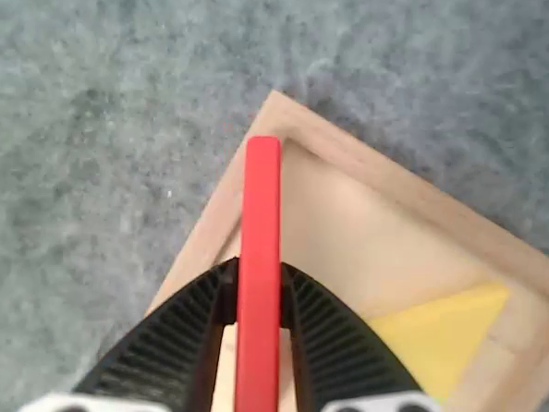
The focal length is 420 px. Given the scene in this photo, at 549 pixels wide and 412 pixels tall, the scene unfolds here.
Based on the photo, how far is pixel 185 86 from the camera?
5.00 inches

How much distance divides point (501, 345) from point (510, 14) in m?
0.102

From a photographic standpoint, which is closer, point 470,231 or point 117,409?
point 117,409

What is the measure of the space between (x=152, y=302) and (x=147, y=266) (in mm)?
12

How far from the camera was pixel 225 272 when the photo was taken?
0.381 feet

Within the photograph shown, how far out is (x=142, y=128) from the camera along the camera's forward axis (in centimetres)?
12.9

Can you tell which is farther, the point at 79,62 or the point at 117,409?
the point at 79,62

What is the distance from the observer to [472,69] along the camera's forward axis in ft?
0.409

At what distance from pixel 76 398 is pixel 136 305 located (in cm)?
6.5

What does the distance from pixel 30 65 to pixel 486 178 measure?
0.144 metres

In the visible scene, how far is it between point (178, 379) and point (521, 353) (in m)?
0.114

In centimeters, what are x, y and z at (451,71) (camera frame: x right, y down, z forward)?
(5.2, -4.0, 12.5)

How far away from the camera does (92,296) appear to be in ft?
0.451

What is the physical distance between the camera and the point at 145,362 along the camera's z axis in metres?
0.086

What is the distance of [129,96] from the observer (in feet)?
0.419

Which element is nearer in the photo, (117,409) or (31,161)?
(117,409)

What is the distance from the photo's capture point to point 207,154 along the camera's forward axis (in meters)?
0.130

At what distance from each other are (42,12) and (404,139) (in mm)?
115

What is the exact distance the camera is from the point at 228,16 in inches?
4.87

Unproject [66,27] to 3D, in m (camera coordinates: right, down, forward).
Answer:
(-0.062, -0.054, 0.125)

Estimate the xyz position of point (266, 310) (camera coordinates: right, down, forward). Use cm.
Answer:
(-0.2, 2.5, 10.2)
